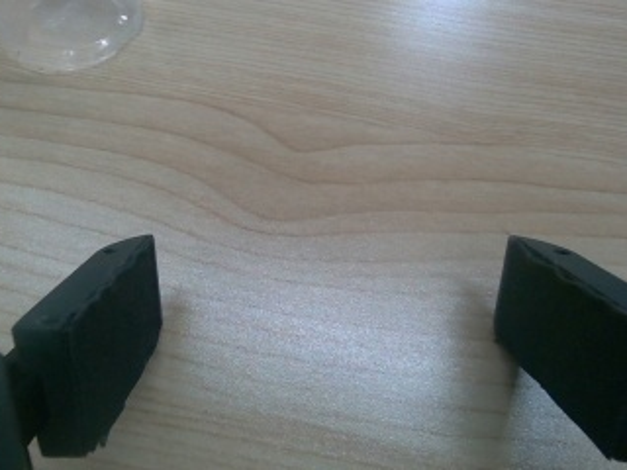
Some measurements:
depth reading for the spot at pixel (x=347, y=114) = 13.6cm.
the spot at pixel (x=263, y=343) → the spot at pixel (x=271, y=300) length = 1.1cm.
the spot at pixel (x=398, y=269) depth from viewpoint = 11.2cm.
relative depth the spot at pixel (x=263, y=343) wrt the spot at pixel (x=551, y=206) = -2.3cm.
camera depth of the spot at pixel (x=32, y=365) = 5.9cm.
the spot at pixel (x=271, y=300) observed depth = 10.6cm.
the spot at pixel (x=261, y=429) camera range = 9.2cm.
